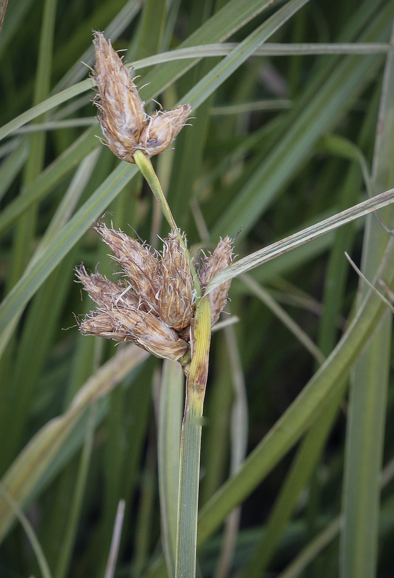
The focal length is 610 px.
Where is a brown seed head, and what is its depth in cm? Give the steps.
Location: (118, 101)
Endpoints: (102, 33), (131, 161)
Size in pixels = sqrt((131 - 102)^2 + (161 - 33)^2) = 131 px
True size: about 2.3 cm
Distance = focal length * true size / size in pixels = 610 * 2.3 / 131 = 10.7 cm
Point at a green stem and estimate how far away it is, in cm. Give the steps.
Location: (165, 207)
Endpoints: (138, 150), (200, 296)
Size in pixels = sqrt((200 - 138)^2 + (296 - 150)^2) = 159 px
True size: about 2.7 cm
Distance = focal length * true size / size in pixels = 610 * 2.7 / 159 = 10.4 cm
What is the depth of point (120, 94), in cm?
10.6
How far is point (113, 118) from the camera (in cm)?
10.6
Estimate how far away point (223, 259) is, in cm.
11.2
